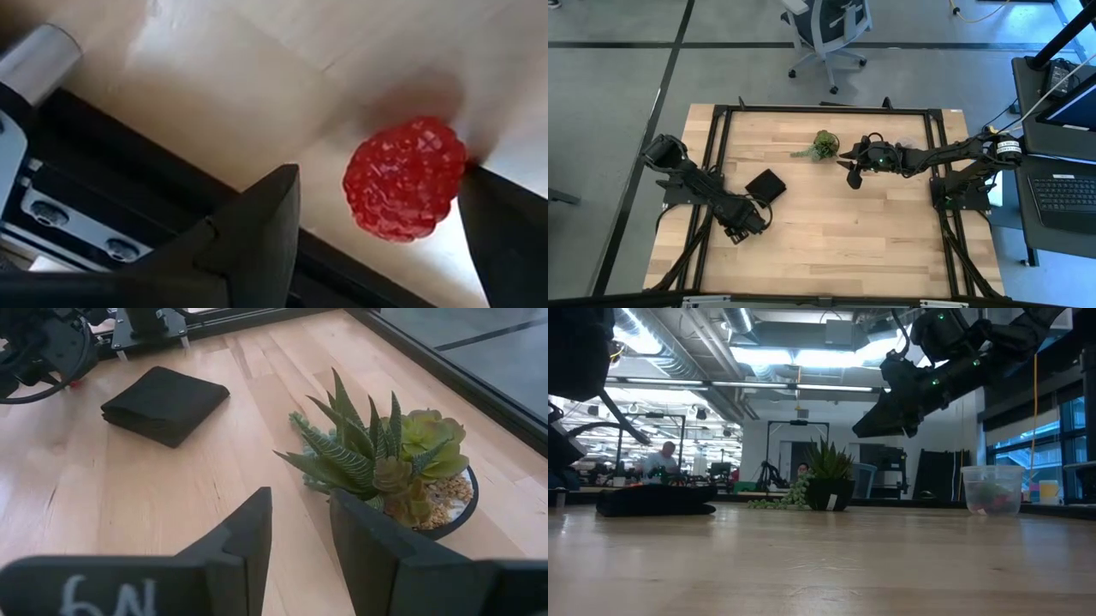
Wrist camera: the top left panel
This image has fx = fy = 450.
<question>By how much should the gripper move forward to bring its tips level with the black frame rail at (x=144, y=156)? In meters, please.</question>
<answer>About 0.008 m, forward only.</answer>
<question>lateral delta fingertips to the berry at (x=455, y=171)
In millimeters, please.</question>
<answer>From here, 17 mm right.</answer>
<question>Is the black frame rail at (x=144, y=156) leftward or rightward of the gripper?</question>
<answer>Pretty sure it's left.</answer>
